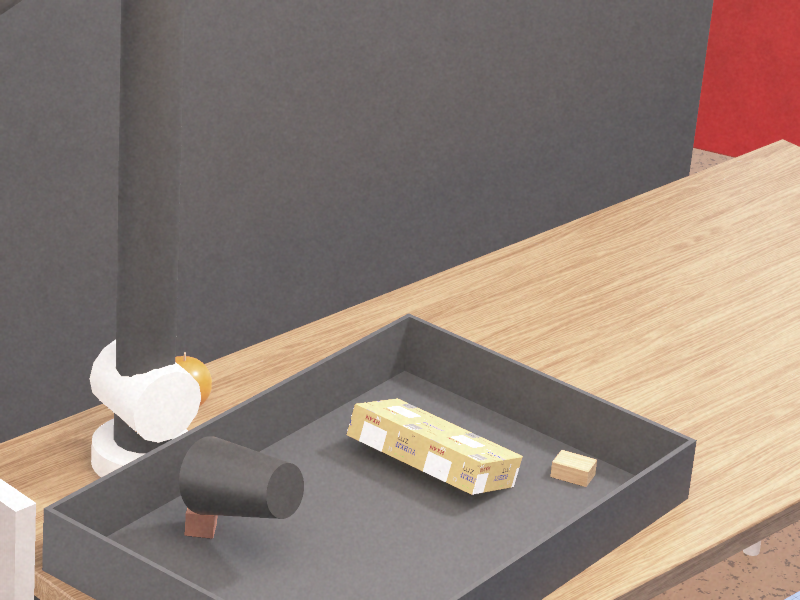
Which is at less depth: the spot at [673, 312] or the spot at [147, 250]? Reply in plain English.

The spot at [147, 250], it seems.

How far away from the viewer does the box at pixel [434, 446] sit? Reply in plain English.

3.06 m.

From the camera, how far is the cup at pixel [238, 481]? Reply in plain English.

Its depth is about 2.87 m.

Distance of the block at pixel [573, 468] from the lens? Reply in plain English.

I'd say 3.11 m.

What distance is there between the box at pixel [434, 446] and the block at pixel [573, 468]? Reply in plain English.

0.16 m or so.

